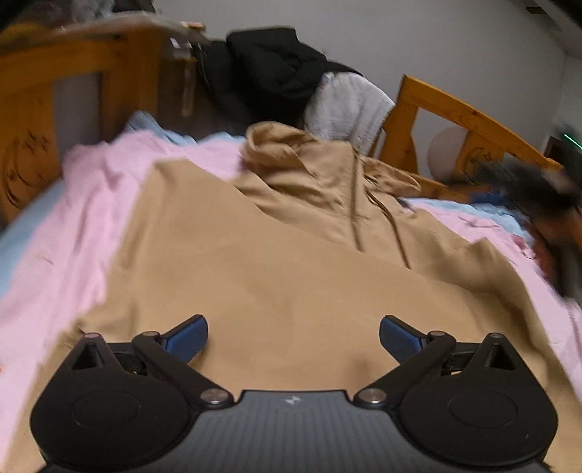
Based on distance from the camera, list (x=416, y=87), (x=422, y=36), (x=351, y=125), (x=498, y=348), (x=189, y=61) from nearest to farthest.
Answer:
(x=498, y=348) → (x=416, y=87) → (x=189, y=61) → (x=351, y=125) → (x=422, y=36)

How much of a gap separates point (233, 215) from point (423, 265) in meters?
0.24

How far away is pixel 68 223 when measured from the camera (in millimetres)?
211

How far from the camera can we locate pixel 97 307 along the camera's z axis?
14.5 cm

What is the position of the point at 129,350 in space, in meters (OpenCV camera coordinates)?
(-0.061, 0.037, 0.081)

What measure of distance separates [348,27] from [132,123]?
197.3cm

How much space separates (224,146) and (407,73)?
206.4 centimetres

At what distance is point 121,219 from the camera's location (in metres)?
0.23

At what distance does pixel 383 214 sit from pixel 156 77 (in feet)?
1.71

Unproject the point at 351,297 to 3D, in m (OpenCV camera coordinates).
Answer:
(0.053, 0.044, 0.244)

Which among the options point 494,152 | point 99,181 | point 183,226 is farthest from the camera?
point 494,152

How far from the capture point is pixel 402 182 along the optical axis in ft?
1.38

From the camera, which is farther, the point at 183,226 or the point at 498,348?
the point at 183,226

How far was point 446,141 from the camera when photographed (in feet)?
6.14

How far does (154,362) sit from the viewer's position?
71 millimetres

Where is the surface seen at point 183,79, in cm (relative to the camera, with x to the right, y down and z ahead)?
(-34.1, -52.5, 64.9)

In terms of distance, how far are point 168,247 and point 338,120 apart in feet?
2.60

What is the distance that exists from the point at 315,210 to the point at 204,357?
21.3cm

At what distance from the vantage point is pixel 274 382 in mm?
160

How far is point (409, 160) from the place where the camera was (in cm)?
91.0

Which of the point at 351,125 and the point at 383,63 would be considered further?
the point at 383,63

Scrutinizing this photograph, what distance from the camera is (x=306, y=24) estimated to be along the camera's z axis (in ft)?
4.91

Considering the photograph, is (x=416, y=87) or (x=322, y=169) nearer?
(x=322, y=169)
